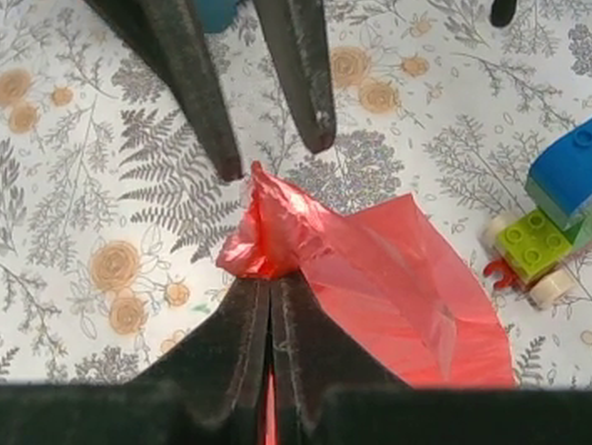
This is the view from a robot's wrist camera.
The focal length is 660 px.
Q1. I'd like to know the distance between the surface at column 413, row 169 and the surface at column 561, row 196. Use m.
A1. It's about 0.154 m.

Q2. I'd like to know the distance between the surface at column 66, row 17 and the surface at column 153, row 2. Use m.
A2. It's about 0.546 m.

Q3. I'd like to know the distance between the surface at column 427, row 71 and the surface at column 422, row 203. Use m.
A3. It's about 0.112 m.

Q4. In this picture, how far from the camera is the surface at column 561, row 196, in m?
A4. Roughly 0.335 m.

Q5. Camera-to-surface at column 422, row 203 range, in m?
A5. Maybe 0.468 m.

